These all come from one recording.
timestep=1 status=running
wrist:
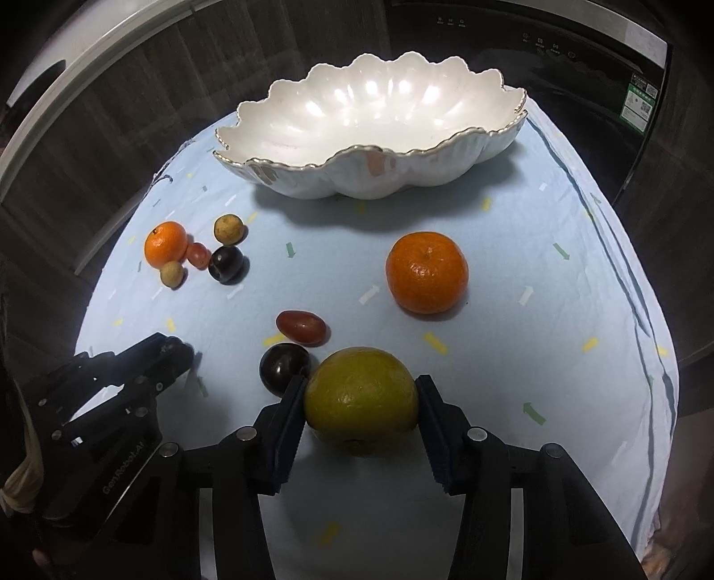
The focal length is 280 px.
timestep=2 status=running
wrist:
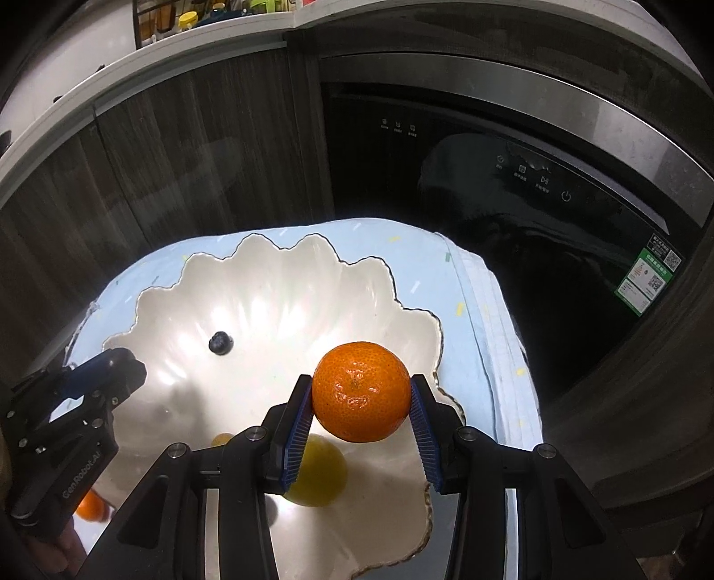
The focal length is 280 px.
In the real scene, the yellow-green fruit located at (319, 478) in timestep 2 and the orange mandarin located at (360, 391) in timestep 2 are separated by 7.2 centimeters, point to point.
